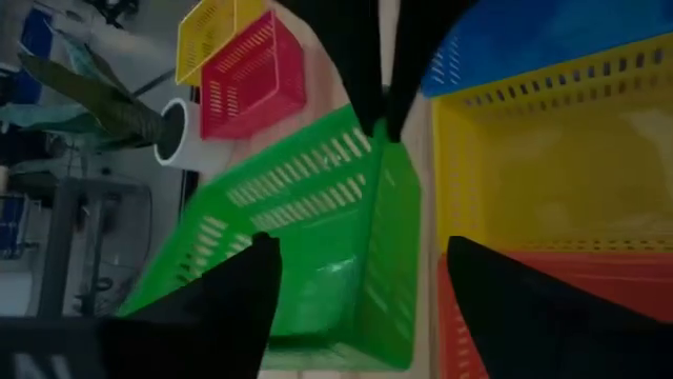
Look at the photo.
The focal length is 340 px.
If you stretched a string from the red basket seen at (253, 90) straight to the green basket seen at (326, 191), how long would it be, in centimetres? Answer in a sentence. As the crow flies, the red basket seen at (253, 90) to the green basket seen at (326, 191) is 32.9 centimeters.
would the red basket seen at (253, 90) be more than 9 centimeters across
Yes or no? Yes
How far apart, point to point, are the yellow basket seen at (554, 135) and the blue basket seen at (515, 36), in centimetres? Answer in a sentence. Going straight from the yellow basket seen at (554, 135) to the blue basket seen at (515, 36) covers 8.7 centimeters.
